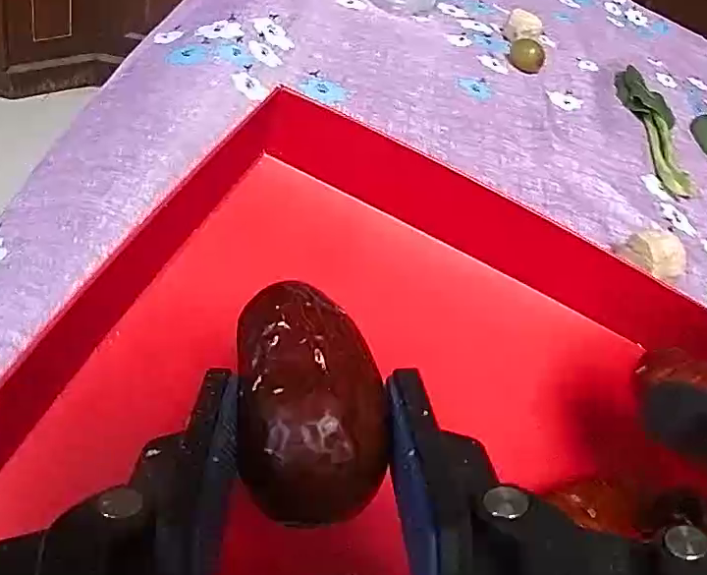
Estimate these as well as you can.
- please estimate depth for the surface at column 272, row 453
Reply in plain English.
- It's roughly 10.3 cm from the lens.
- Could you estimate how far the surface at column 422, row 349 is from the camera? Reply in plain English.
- 20.7 cm.
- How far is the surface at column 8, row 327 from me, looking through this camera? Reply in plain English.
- About 17.7 cm from the camera.
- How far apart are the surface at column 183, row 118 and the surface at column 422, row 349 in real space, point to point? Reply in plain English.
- Around 15.1 cm, point to point.
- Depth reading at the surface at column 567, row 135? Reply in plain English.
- I'd say 35.2 cm.
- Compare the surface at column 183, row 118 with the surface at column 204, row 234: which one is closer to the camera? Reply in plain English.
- The surface at column 204, row 234.
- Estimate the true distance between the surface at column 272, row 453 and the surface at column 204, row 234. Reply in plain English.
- It's about 12.0 cm.
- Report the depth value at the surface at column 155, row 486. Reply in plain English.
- 8.2 cm or so.
